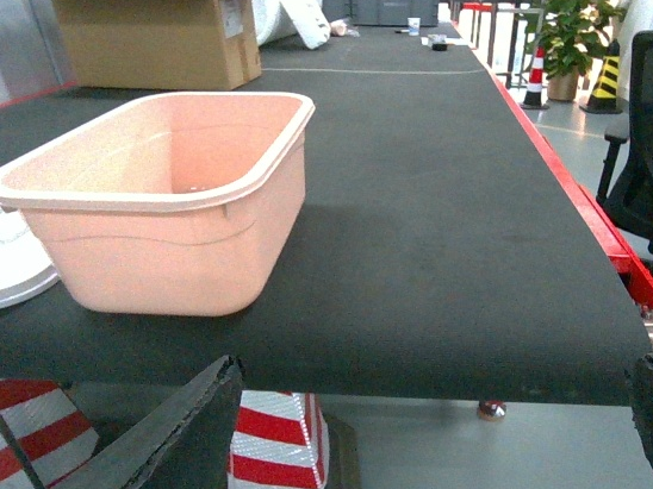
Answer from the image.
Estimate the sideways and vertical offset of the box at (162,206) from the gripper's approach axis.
left: 0.190 metres / down: 0.078 metres
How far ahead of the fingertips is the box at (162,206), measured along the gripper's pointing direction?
0.263 metres
